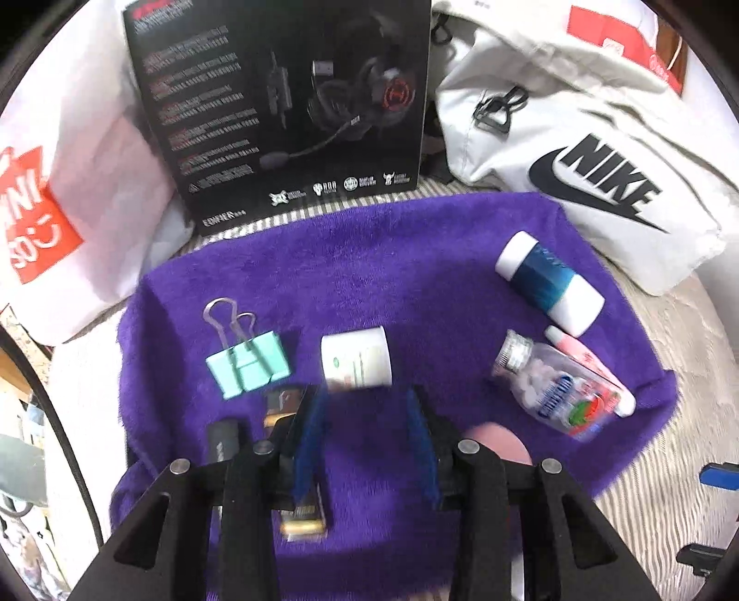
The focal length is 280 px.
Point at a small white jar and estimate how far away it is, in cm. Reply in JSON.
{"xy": [357, 357], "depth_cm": 13.0}
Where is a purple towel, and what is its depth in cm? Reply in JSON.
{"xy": [370, 259], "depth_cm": 19.0}
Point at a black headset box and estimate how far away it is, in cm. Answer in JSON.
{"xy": [287, 102], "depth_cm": 15.0}
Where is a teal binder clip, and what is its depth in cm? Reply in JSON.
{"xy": [250, 361], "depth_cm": 14.3}
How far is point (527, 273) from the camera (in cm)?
15.8
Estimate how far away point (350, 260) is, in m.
0.19
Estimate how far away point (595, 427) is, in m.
0.11
